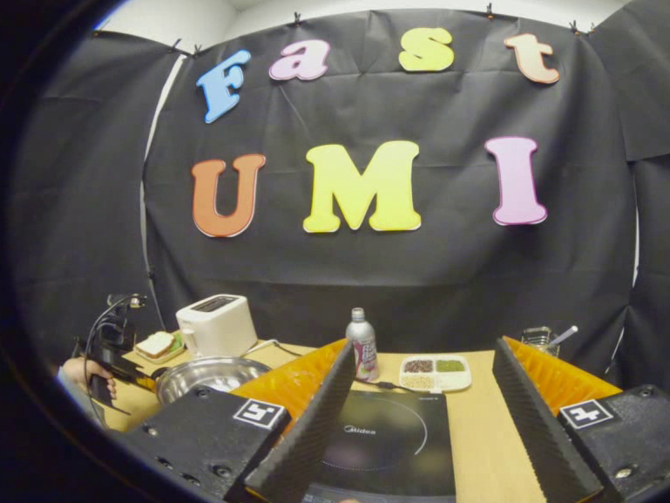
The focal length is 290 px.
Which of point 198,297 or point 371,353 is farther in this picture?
point 198,297

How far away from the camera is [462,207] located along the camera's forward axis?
2.380ft

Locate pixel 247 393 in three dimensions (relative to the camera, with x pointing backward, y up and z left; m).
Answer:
(-0.097, -0.063, 0.040)

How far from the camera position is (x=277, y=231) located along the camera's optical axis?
0.900 metres

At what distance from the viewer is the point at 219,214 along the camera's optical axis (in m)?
0.920

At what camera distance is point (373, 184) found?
0.824 m

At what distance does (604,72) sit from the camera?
1.486ft

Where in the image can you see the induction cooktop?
[385,456]

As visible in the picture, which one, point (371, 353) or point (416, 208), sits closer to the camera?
point (371, 353)

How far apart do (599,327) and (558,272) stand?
28.9 cm

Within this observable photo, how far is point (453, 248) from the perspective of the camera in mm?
735

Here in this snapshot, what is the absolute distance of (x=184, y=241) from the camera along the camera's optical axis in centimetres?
92.2

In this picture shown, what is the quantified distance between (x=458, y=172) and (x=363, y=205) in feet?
1.003

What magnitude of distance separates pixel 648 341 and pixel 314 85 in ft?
4.902

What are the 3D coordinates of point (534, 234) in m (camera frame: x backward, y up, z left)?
(-0.646, 0.049, -0.556)

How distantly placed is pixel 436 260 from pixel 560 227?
0.397m

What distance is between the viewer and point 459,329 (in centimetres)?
73.8
